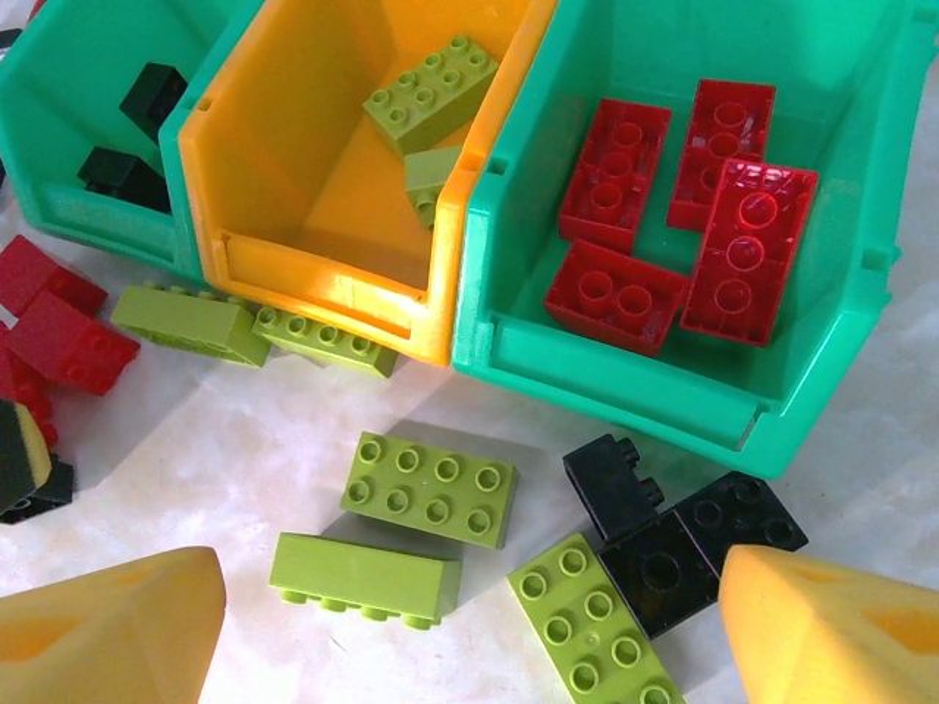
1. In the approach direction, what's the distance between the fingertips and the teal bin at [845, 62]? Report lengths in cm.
18.5 cm in the pointing direction.
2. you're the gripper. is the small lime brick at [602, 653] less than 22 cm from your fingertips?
Yes.
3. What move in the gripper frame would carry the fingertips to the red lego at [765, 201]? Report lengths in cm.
It's 10.7 cm right, 3.3 cm up and 14.3 cm forward in the gripper's frame.
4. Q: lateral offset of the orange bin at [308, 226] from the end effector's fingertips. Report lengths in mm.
80 mm left.
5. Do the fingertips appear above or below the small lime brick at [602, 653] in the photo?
In the photo, the fingertips are above the small lime brick at [602, 653].
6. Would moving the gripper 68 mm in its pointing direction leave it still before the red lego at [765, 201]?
Yes.
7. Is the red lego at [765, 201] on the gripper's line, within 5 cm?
No.
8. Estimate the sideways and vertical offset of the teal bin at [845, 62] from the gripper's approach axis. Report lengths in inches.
Shift 5.9 in right and 3.1 in up.
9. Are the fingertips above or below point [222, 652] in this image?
The fingertips appear above point [222, 652] in the image.
